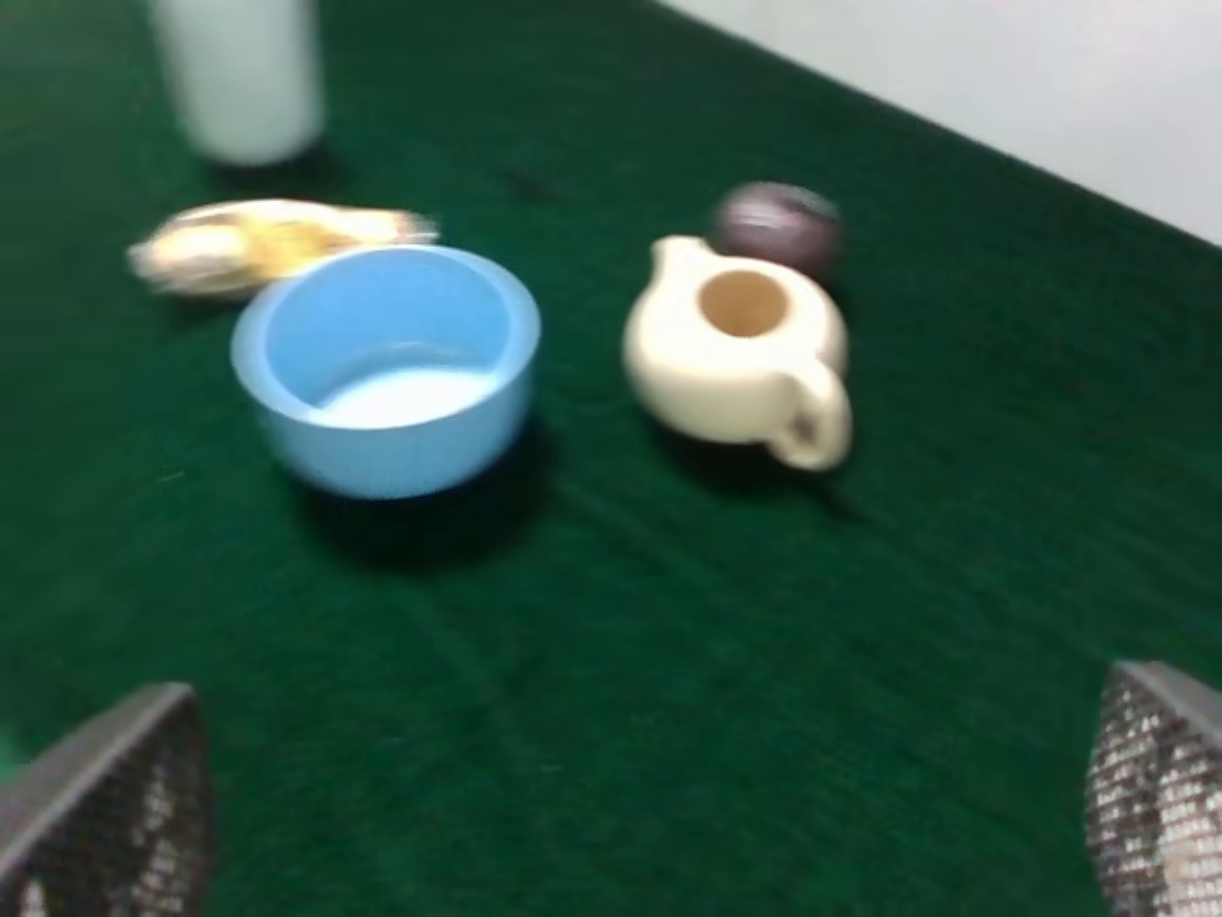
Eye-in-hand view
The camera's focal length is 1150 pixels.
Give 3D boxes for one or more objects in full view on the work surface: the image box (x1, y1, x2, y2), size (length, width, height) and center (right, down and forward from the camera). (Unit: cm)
cream toy teapot: [624, 237, 852, 472]; [10.0, 9.8, 5.7]; [5.8, -4.5, 51.3] cm
blue bowl: [231, 246, 540, 499]; [12.9, 11.6, 5.5]; [-9.2, -3.5, 49.9] cm

